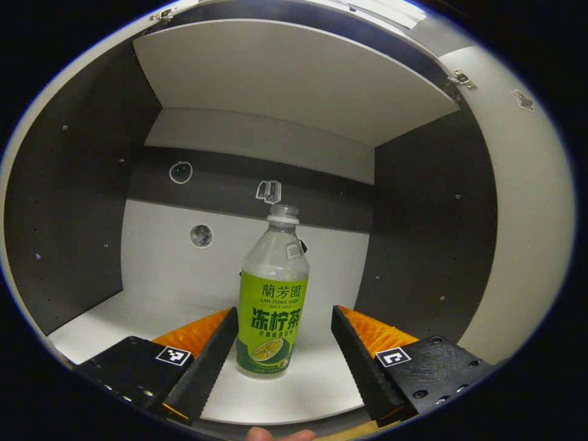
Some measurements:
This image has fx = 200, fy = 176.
less depth (pixel 324,255 vs pixel 451,229):
pixel 451,229
closer to camera (pixel 155,183 vs pixel 342,130):
pixel 155,183
lens-to-pixel 372,192 distance:
371 millimetres
pixel 324,141 depth (from camera):
341 millimetres
pixel 324,141 → pixel 353,224 length:
187 millimetres
depth of pixel 353,224:
359 millimetres
pixel 324,255 → pixel 372,192 length:
173 millimetres
